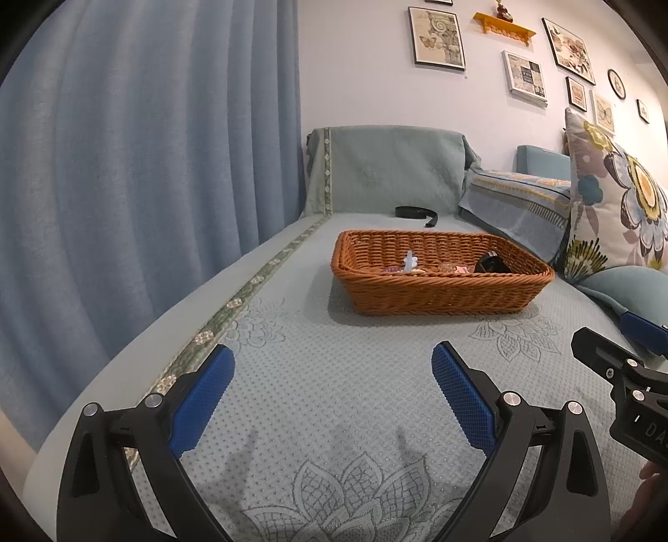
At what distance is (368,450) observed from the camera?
0.461ft

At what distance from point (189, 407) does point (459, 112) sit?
1567mm

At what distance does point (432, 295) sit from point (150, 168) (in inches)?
20.67

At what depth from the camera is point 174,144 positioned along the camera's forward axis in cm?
39.4

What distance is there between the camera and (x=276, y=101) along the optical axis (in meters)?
0.779

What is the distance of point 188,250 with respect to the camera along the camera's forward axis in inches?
19.09

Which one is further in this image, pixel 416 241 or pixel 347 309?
pixel 416 241

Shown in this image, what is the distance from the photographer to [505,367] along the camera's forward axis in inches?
7.56

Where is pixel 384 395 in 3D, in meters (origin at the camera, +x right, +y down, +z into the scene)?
(0.040, 0.095, 0.186)

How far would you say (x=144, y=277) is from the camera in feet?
1.249

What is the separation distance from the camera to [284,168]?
41.48 inches

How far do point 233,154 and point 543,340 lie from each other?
32.28 inches

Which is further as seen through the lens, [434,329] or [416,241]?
[416,241]

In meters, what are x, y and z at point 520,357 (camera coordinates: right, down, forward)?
(0.187, 0.082, 0.198)

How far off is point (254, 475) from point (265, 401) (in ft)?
0.225

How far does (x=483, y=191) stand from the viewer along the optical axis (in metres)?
0.876

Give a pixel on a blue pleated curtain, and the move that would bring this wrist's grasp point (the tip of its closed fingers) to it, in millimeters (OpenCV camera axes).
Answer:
[137, 186], offset (-365, -201, 225)

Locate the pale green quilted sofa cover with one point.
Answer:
[334,387]

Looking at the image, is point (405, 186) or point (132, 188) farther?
point (405, 186)
